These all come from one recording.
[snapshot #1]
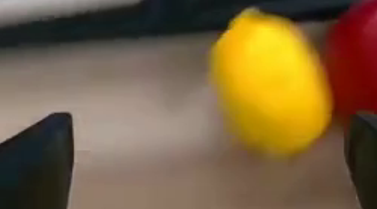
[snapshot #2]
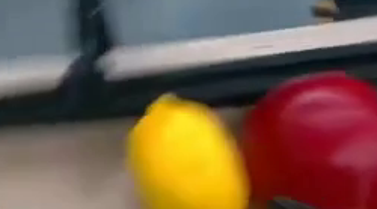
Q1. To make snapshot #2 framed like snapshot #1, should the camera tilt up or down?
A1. Down.

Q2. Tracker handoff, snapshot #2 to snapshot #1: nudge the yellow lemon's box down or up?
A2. Up.

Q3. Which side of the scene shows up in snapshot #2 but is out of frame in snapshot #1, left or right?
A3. Right.

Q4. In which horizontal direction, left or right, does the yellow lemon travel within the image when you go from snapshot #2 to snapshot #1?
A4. Right.

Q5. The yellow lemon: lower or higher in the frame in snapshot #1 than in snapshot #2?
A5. Higher.

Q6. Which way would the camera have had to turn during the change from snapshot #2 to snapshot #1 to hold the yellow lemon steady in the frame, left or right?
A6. Right.

